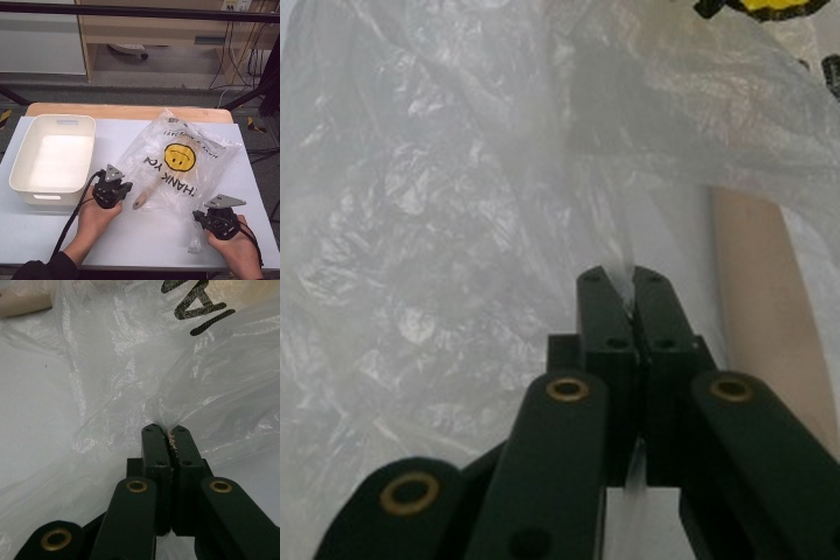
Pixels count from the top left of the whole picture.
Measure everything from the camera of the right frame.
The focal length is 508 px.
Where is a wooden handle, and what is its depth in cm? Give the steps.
Pixel: (773, 327)
Endpoints: (726, 335), (812, 313)
Apparent size = sqrt((812 - 726)^2 + (335 - 313)^2) = 89 px
Physical size: about 2.2 cm
Distance = focal length * physical size / apparent size = 508 * 2.2 / 89 = 12.6 cm
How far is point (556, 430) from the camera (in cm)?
6.5
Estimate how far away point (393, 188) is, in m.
0.150
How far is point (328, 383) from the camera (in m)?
0.103
